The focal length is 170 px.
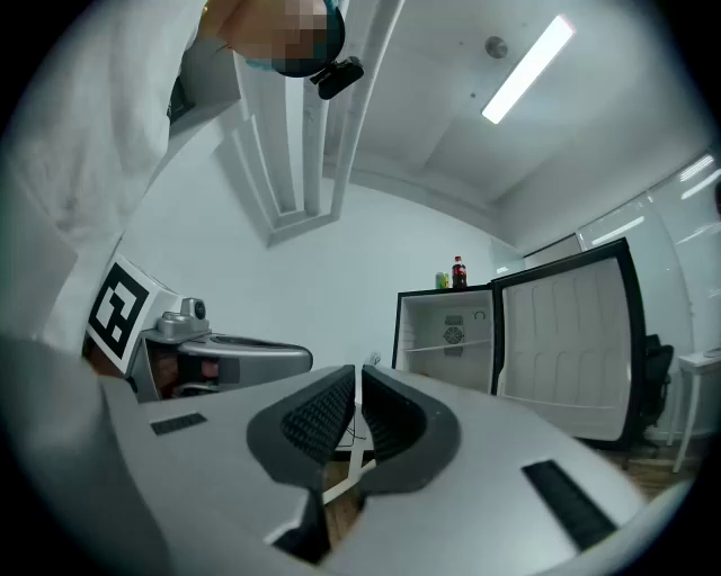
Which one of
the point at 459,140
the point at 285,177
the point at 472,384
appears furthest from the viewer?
the point at 459,140

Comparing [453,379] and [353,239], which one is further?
[353,239]

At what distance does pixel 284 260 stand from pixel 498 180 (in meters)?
2.85

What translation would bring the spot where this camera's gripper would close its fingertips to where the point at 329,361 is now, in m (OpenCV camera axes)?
(-0.223, 0.472, 1.010)

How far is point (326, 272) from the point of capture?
4.388ft

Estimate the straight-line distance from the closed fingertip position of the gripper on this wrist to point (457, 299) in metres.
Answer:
0.65

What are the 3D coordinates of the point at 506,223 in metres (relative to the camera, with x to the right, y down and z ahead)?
(2.247, -0.988, 2.107)

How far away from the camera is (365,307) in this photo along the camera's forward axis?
51.80 inches

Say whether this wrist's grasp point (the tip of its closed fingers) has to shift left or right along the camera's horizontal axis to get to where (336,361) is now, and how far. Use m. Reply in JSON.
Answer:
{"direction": "left", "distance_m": 0.177}

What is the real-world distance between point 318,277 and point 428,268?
1033 millimetres

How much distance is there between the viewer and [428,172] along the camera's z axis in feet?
6.57

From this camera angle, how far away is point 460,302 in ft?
2.10

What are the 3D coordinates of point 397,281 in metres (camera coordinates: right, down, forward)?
(0.300, -0.040, 1.460)

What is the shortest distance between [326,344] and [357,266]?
0.68m

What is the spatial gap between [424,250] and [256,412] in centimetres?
179.8

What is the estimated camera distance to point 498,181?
70.02 inches

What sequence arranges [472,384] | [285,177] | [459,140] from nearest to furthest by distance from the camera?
[472,384]
[285,177]
[459,140]

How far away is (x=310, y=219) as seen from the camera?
4.803 ft

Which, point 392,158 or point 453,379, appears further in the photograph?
point 392,158

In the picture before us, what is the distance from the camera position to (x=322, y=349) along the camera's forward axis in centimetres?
113.6

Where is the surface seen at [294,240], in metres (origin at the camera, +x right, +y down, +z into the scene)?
(-0.576, -0.393, 1.362)

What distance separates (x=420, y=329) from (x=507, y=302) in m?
0.44

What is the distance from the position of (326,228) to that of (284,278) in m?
0.59

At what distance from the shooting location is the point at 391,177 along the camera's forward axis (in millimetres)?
2029

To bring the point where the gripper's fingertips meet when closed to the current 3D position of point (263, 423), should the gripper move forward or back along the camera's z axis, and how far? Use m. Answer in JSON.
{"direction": "back", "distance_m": 0.059}

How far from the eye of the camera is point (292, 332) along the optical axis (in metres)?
1.12
